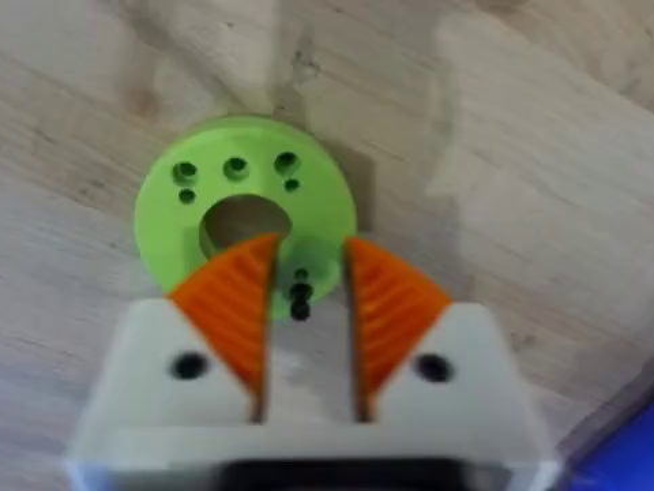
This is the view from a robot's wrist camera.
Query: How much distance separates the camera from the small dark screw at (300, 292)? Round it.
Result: 8 inches.
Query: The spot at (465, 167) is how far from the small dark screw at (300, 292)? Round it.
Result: 3 inches.
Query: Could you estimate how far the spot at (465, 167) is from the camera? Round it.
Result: 9 inches.
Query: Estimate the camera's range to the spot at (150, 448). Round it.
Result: 5 inches.
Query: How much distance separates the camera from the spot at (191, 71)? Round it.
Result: 7 inches.
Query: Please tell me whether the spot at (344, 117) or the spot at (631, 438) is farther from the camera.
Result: The spot at (631, 438).
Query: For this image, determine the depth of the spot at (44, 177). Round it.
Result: 8 inches.
